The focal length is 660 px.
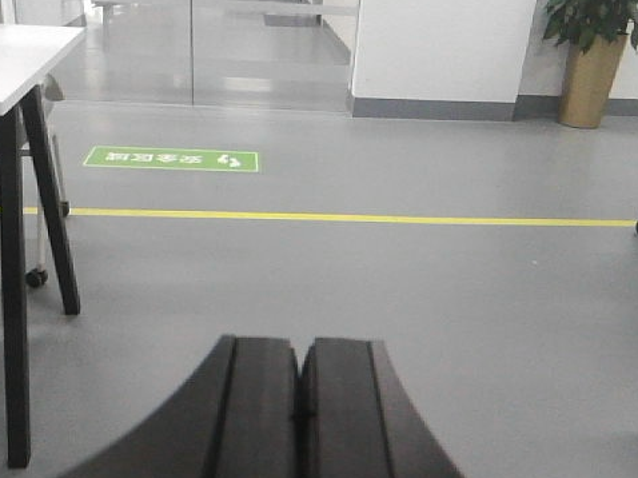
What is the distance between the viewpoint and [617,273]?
224.2 cm

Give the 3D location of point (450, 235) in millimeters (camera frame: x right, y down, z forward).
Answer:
(478, -14, 2417)

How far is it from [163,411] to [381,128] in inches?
143.86

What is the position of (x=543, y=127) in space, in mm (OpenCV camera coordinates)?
(1304, -650, 3904)

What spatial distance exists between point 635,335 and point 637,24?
2445 mm

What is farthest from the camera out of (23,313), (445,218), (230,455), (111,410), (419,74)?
(419,74)

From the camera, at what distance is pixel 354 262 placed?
2168mm

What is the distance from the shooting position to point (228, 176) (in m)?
2.81

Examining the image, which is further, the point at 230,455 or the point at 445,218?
the point at 445,218

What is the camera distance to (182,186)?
2.67 m

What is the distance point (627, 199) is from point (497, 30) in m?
1.37

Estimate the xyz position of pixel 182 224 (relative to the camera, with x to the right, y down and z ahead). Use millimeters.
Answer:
(-489, -52, 2333)

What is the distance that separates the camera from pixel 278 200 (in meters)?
2.61

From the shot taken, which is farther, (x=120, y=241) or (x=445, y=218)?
(x=445, y=218)

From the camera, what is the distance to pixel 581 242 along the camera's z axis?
8.047ft

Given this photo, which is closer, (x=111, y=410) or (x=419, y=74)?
(x=111, y=410)

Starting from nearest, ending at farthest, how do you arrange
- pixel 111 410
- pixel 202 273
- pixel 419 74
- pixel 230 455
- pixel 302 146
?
pixel 230 455 < pixel 111 410 < pixel 202 273 < pixel 302 146 < pixel 419 74

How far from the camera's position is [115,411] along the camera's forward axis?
4.696ft

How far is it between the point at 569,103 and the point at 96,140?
2711 mm

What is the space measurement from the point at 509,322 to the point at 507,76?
2380 mm

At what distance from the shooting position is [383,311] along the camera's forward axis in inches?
74.73

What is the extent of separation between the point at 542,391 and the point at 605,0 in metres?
2.72

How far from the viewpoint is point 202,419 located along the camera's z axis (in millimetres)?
89
